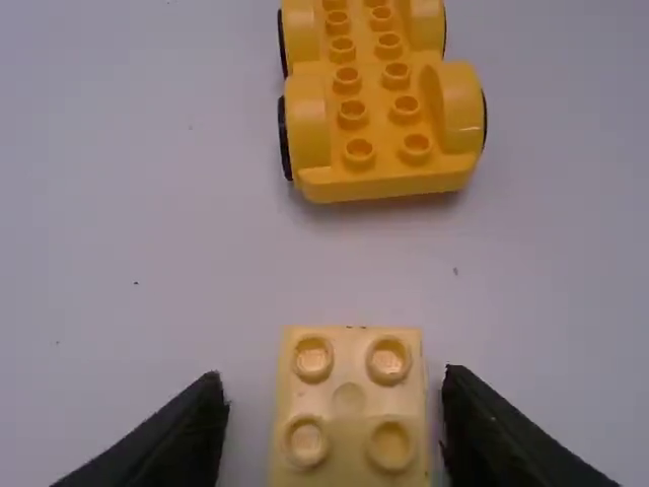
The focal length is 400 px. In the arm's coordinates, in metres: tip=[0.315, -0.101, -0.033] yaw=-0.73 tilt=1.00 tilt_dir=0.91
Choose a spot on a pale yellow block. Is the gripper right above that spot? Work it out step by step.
Pale yellow block: at (348, 436)
Spot straight below the gripper: (335, 391)
Error right in the picture ≈ 0.004 m
Error up in the picture ≈ -0.012 m
Picture right, in the arm's axes = (cos(yaw), sin(yaw)) = (cos(-0.73), sin(-0.73)) = (0.745, -0.667)
Picture up, in the arm's axes = (-sin(yaw), cos(yaw)) = (0.667, 0.745)
Move = error right × picture right + error up × picture up = 0.004 × (0.745, -0.667) + (-0.012) × (0.667, 0.745) = (-0.005, -0.012) m
New position = tip + move = (0.315, -0.101) + (-0.005, -0.012) = (0.310, -0.113) m
Distance to move = √((-0.005)² + (-0.012)²) = 0.013 m
Lined up (within 0.02 m)? 0.013 < 0.02, so yes
